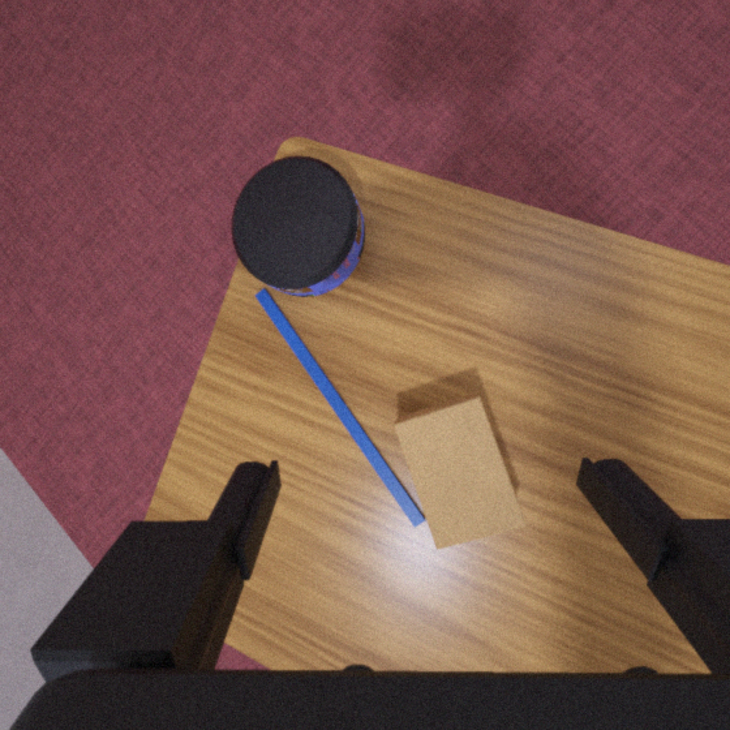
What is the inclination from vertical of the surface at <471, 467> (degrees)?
Approximately 90°
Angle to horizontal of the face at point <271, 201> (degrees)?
Approximately 0°
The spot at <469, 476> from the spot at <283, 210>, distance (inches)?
Approximately 8 inches
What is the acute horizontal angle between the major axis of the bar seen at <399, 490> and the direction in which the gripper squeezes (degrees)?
Approximately 55°
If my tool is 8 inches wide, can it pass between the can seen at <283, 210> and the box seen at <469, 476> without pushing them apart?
No
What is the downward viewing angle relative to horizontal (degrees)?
Approximately 80°
